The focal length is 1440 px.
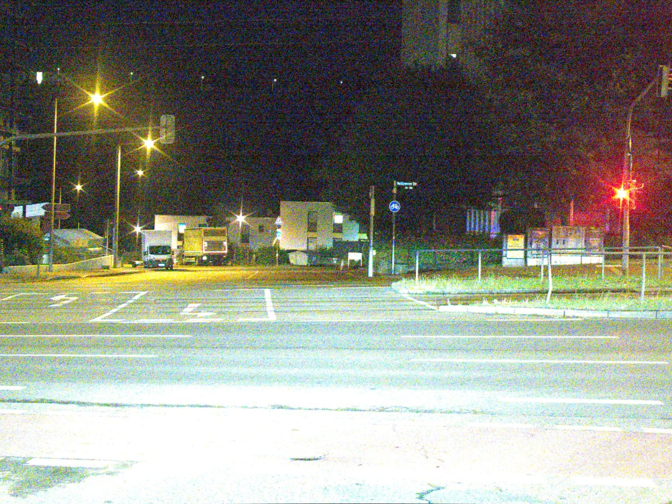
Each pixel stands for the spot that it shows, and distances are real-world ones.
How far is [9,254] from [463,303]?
110ft

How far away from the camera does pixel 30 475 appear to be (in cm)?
902

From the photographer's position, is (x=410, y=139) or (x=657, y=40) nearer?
(x=657, y=40)

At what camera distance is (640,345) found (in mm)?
19205

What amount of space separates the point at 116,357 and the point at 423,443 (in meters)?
7.28

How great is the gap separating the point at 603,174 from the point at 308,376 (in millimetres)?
36738

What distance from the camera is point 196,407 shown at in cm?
1265

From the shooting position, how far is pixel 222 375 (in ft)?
50.2

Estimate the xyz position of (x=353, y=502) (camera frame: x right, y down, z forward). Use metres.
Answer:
(0.10, 1.44, 8.35)

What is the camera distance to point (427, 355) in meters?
17.6

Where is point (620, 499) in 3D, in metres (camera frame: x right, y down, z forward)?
(1.71, 1.48, 8.63)

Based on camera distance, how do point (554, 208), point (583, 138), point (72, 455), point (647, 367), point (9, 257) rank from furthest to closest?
point (554, 208) → point (9, 257) → point (583, 138) → point (647, 367) → point (72, 455)

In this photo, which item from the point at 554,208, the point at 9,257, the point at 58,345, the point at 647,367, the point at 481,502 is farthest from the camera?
the point at 554,208

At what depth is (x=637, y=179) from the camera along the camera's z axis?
167 ft

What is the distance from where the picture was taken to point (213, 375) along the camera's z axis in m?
15.2

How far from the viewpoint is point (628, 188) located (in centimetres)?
5059

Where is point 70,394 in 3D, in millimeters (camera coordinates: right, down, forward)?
(-2476, 1319, 13462)

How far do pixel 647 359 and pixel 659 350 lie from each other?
1.20 meters

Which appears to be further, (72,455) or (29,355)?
(29,355)

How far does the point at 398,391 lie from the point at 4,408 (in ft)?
12.8

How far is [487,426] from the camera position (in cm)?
1182

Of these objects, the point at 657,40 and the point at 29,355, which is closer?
the point at 29,355

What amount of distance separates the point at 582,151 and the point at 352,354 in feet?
113
